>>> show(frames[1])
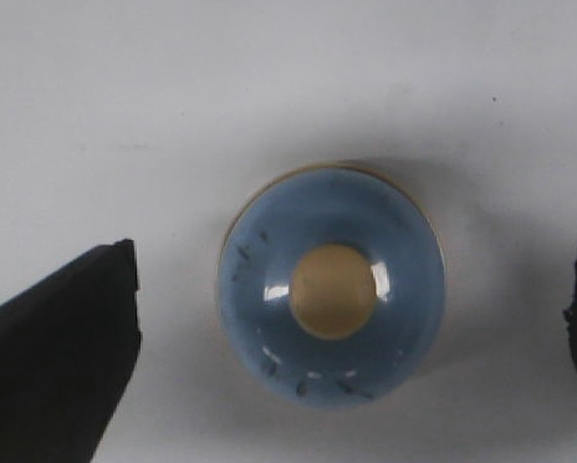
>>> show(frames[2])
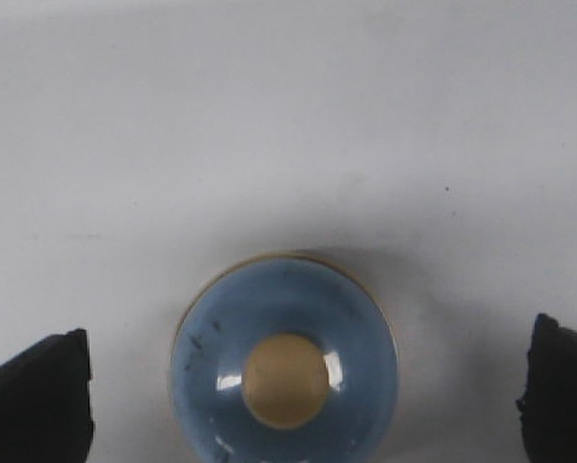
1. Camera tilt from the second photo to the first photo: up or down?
down
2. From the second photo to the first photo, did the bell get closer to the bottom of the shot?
no
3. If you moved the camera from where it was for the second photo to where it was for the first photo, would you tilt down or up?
down
